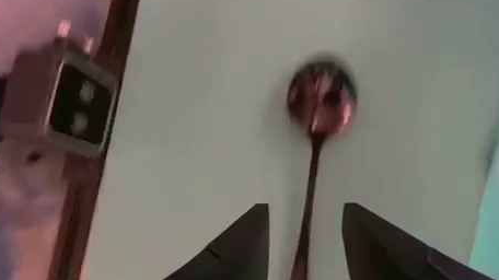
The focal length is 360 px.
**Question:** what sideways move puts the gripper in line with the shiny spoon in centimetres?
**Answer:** 1.2 cm right.

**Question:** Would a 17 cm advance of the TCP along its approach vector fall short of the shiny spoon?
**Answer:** No.

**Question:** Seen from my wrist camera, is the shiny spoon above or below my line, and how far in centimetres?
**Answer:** 2.0 cm up.

